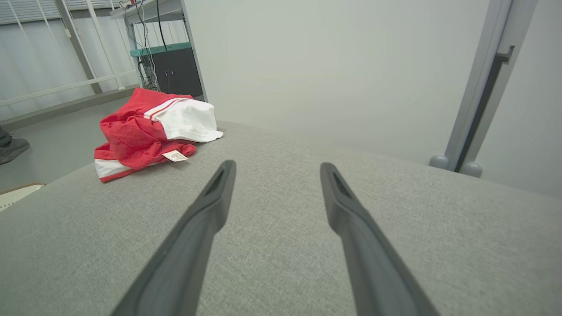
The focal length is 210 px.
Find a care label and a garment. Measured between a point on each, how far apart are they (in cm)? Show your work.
Care label: at (174, 155), depth ≈ 34.1 cm
Garment: at (156, 126), depth ≈ 33.6 cm
Difference in the image plane ≈ 5.2 cm
Depth difference = 34.1 − 33.6 = 0.5 cm
Distance = √(difference in the image plane² + depth difference²) = √(5.2² + 0.5²) = 5.2 cm
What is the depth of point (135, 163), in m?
0.32
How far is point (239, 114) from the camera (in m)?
0.95
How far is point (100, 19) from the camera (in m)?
2.13
